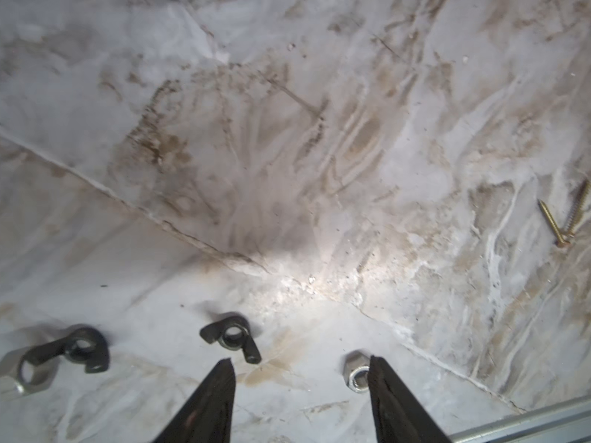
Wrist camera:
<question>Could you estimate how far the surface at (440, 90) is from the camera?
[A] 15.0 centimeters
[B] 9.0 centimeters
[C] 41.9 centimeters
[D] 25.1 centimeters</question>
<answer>A</answer>
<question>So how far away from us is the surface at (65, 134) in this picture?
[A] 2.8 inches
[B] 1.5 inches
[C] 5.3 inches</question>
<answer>C</answer>
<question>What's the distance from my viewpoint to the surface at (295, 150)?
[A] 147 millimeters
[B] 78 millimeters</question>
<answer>A</answer>
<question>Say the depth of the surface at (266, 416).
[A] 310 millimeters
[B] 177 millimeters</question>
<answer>B</answer>
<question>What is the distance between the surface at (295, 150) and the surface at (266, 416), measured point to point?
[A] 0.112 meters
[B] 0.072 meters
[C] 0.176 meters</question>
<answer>C</answer>
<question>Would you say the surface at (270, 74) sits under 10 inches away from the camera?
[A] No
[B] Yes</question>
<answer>B</answer>
